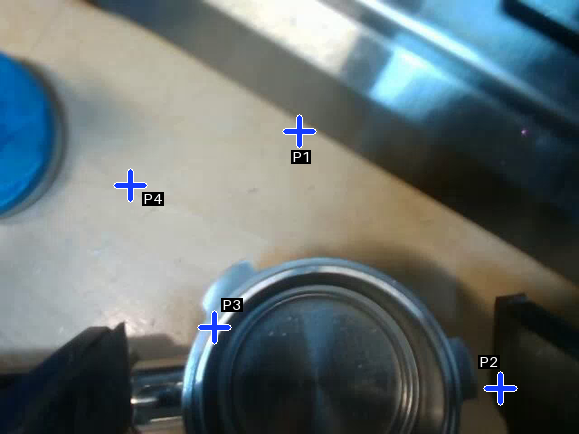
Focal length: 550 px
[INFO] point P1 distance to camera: 17 cm
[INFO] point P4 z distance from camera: 17 cm
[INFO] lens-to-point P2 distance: 11 cm
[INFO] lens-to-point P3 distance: 12 cm
